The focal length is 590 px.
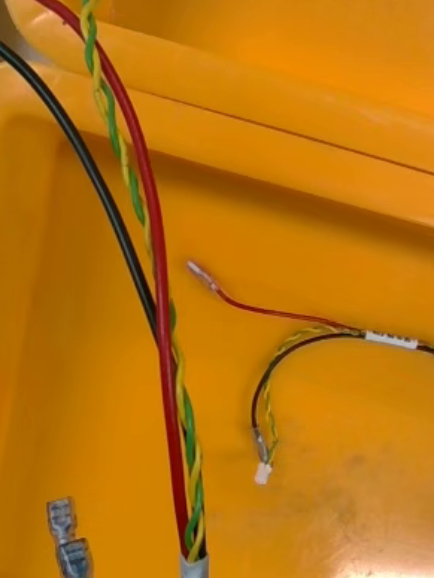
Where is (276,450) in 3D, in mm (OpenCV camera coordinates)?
(28, 76, 274)

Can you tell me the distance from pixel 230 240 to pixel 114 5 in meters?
0.10

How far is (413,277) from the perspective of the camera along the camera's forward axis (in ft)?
0.84

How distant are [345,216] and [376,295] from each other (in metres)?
0.04

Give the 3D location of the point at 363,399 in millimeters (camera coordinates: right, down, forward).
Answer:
(67, 51, 269)

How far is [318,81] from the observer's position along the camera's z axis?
0.23m

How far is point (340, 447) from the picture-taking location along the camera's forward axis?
0.28 m

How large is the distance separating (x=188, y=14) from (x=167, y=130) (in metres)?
0.08

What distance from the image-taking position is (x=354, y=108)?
7.05 inches

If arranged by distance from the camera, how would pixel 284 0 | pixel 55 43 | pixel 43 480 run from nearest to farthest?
1. pixel 55 43
2. pixel 284 0
3. pixel 43 480

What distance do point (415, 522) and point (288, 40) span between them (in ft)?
0.75

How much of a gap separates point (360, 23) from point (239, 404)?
0.17 meters

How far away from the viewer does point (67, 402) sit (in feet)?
0.88

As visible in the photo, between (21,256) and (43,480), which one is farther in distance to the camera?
(43,480)

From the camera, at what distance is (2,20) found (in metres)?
0.23

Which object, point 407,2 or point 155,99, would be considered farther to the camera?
point 407,2

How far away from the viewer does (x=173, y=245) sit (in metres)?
0.25

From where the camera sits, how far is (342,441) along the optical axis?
0.899 ft

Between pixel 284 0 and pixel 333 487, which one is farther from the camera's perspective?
pixel 333 487

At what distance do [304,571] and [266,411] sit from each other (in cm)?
9.3

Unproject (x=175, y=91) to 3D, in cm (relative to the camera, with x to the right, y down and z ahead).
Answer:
(-1.2, -5.7, 17.5)

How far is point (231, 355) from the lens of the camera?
26.2 centimetres

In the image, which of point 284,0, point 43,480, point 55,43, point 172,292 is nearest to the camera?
point 55,43
